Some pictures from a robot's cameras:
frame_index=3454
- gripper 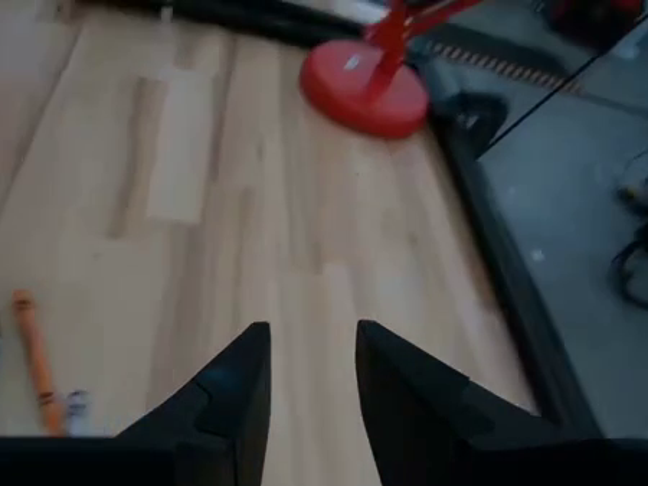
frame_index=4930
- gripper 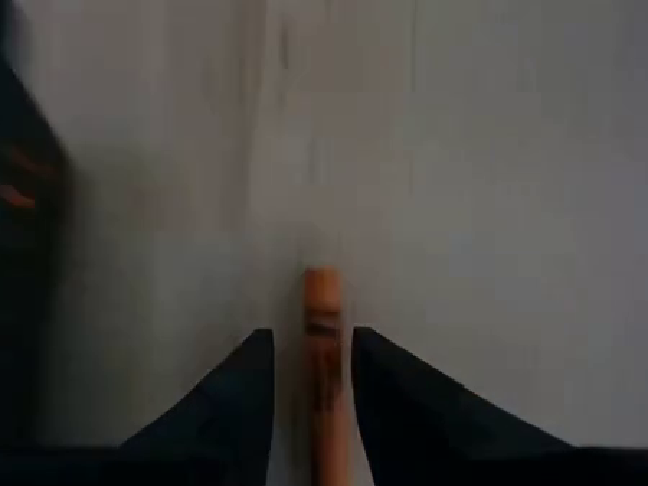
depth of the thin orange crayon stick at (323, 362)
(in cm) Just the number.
10.9
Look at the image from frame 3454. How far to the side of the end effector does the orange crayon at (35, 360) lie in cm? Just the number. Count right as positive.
-14.1
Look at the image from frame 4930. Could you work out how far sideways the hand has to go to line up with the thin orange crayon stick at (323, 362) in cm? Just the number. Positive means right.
+0.2
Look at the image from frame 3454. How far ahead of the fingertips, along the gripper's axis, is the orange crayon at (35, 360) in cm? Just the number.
12.5
